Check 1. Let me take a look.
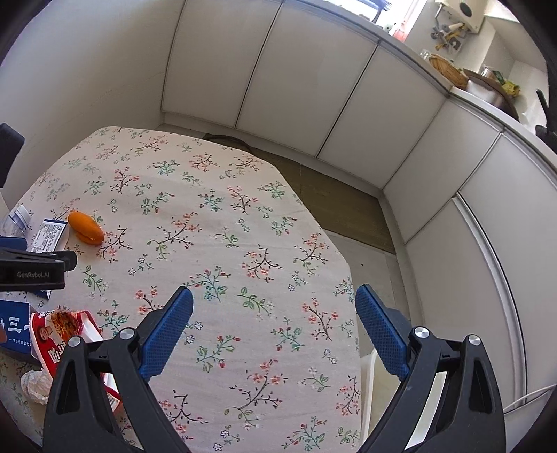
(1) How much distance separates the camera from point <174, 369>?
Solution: roughly 163 mm
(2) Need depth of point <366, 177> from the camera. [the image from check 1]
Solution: roughly 997 mm
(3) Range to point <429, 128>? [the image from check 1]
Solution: roughly 713 mm
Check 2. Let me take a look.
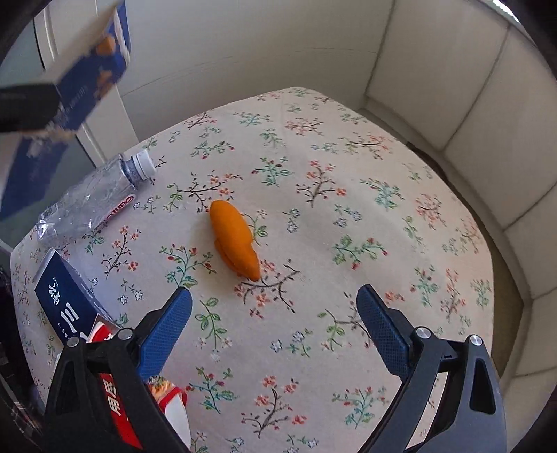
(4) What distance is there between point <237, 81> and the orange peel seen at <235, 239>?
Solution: roughly 428 mm
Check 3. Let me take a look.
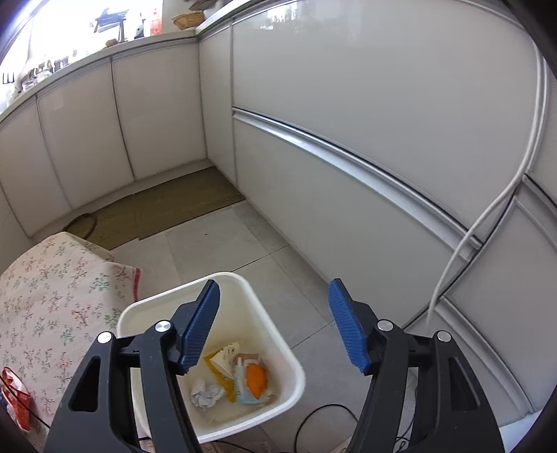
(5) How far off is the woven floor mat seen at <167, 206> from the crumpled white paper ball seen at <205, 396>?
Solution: roughly 790 mm
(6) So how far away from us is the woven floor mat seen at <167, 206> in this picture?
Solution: roughly 882 mm
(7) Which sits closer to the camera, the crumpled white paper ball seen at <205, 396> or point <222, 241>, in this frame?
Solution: the crumpled white paper ball seen at <205, 396>
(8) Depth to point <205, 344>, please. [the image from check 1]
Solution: roughly 193 mm
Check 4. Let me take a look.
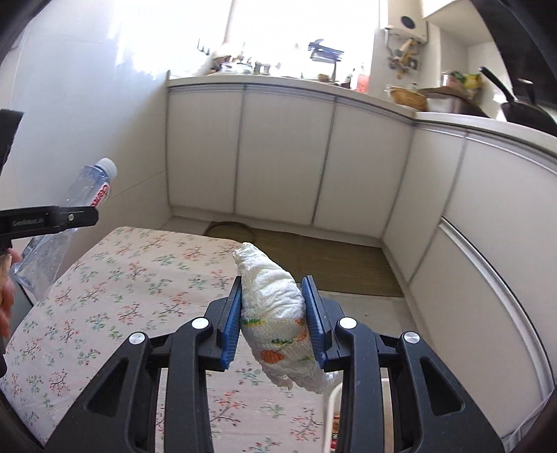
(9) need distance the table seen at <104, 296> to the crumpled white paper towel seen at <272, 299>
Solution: roughly 436 mm
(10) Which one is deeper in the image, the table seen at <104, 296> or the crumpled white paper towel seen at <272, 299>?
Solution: the table
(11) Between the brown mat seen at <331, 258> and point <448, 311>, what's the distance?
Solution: roughly 620 mm
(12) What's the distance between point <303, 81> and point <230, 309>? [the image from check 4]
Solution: roughly 946 mm
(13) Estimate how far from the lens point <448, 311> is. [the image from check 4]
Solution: roughly 462 mm
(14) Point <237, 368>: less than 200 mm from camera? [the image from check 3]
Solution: no
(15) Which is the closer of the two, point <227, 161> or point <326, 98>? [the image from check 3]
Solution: point <326, 98>
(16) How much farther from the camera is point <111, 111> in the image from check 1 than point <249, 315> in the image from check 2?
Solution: 325 mm
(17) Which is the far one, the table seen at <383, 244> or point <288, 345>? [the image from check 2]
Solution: the table seen at <383, 244>
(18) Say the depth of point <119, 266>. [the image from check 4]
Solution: roughly 406 mm
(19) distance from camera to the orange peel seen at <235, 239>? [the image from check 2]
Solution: roughly 164 mm
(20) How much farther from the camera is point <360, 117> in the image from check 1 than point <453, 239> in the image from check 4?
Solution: 269 mm
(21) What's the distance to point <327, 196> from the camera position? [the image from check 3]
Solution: roughly 415 mm
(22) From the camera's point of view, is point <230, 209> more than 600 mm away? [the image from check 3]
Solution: yes
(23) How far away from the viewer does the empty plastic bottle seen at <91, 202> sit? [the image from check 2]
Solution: roughly 170 mm
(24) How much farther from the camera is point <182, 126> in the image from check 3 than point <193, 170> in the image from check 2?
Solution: 654 mm
